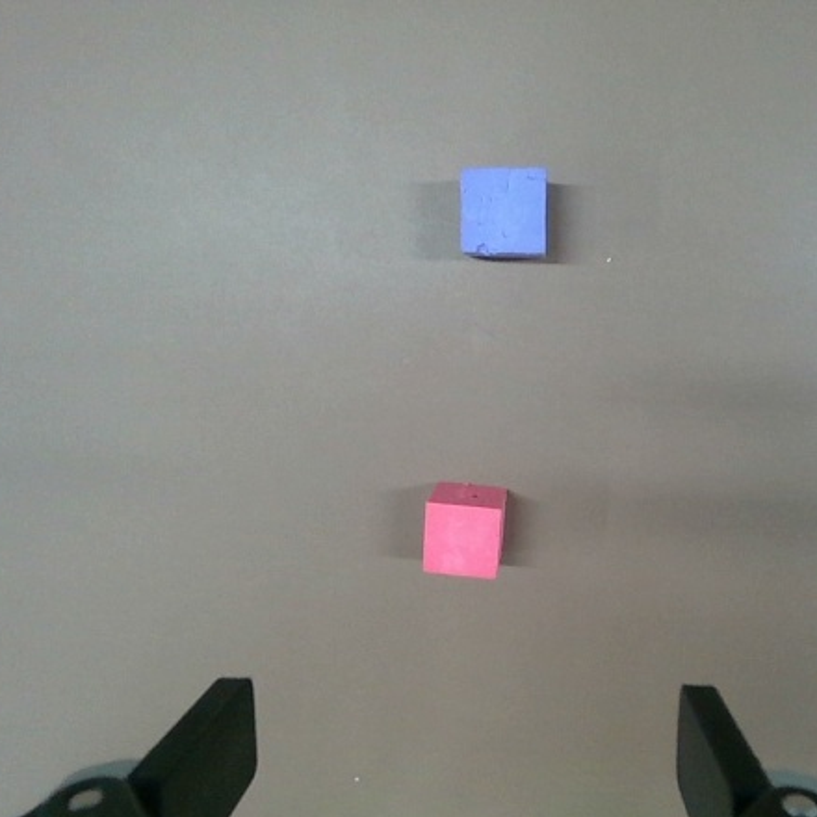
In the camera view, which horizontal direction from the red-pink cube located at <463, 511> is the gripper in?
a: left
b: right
b
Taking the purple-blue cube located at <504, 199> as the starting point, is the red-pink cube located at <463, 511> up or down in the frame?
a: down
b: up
a
